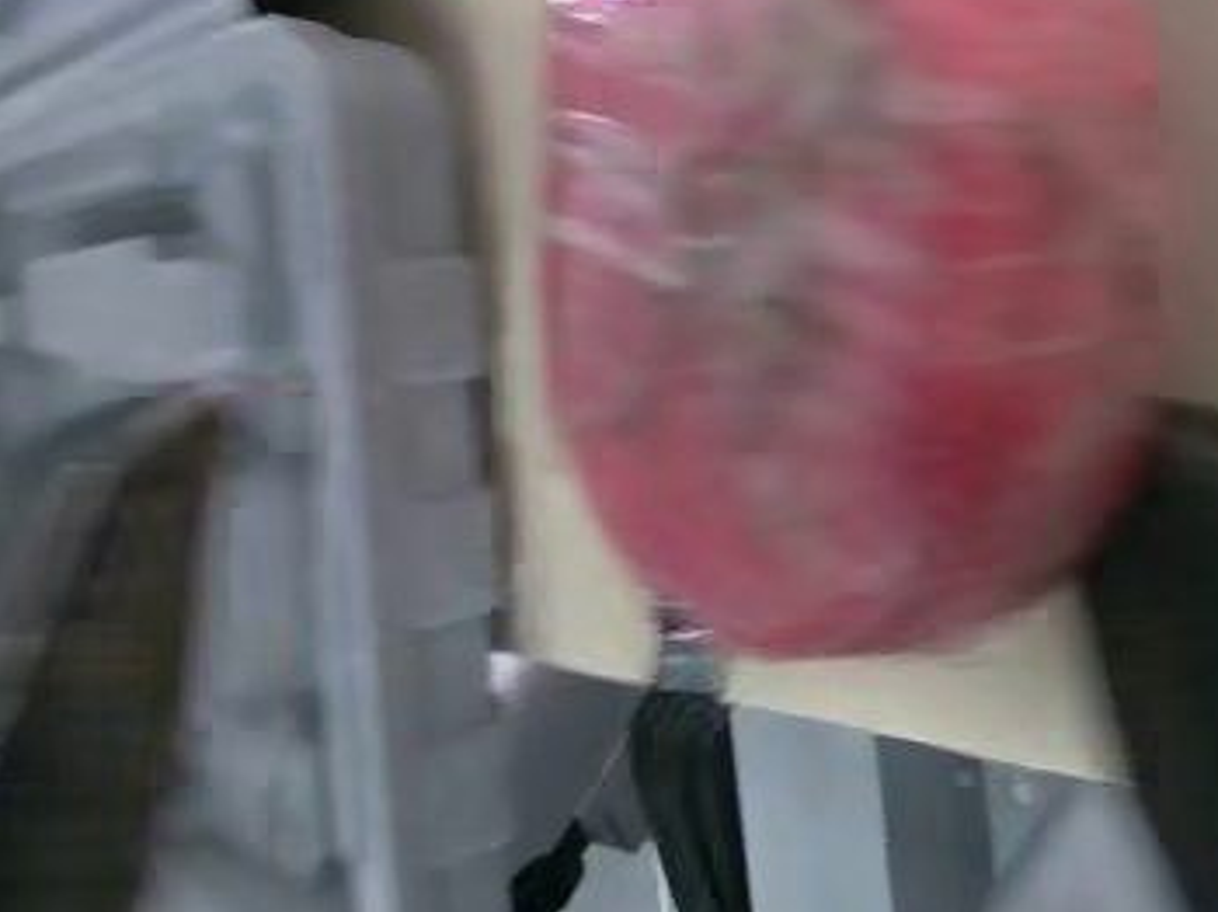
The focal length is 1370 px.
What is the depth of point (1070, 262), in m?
0.076
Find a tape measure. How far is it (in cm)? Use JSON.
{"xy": [836, 217], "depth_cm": 8.1}
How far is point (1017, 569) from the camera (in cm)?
8.1
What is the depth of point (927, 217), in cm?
7.6
